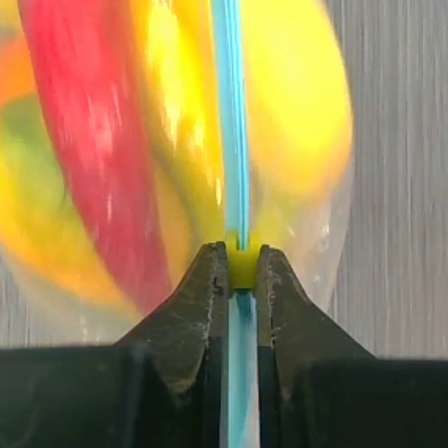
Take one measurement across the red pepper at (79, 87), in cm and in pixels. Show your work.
True size: about 2.6 cm
Opposite edges: (40, 94), (136, 77)
Size in pixels = sqrt((136 - 40)^2 + (94 - 77)^2) = 97 px
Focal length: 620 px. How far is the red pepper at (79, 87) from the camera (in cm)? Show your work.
Depth = focal length * true size / size in pixels = 620 * 2.6 / 97 = 16.6 cm
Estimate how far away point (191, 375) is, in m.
0.074
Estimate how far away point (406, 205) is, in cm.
39.4
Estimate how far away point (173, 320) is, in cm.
9.7
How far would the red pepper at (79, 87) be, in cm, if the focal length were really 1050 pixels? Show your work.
Depth = focal length * true size / size in pixels = 1050 * 2.6 / 97 = 28.1 cm
